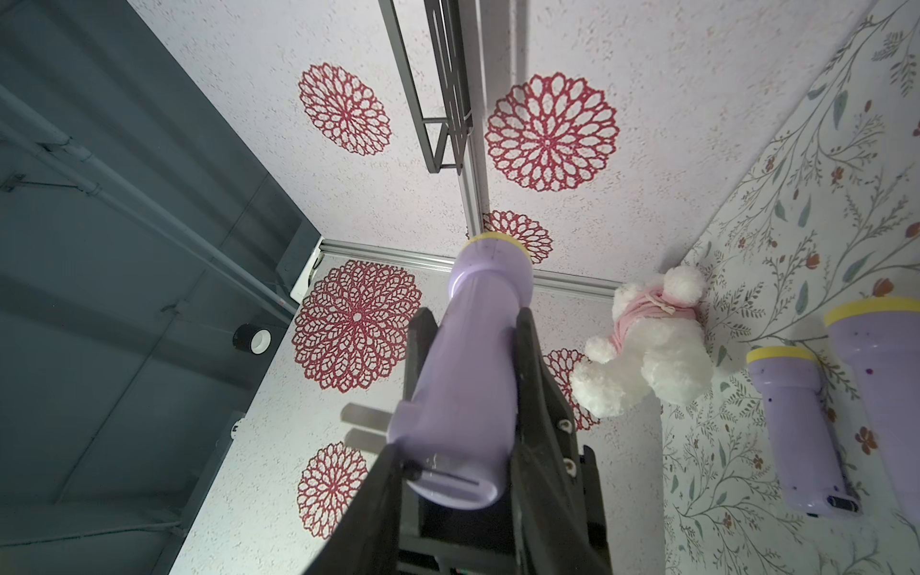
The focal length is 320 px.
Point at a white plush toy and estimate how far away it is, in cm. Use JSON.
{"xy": [653, 354], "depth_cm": 40.6}
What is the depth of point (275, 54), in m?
0.517
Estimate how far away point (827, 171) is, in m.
0.307
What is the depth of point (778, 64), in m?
0.365
